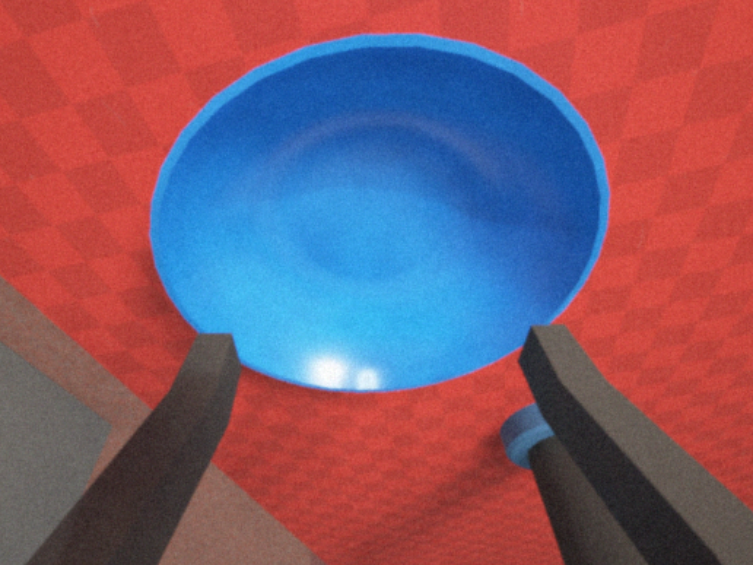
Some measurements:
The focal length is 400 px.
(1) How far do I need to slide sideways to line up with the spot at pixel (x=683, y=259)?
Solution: 169 millimetres right
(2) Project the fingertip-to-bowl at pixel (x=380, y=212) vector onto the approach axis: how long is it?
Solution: about 79 millimetres
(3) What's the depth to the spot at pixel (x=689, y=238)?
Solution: about 201 millimetres
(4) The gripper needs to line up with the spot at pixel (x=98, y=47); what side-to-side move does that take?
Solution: 95 millimetres left
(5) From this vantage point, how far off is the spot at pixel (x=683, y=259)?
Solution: about 210 millimetres
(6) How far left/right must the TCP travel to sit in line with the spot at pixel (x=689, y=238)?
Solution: 164 millimetres right
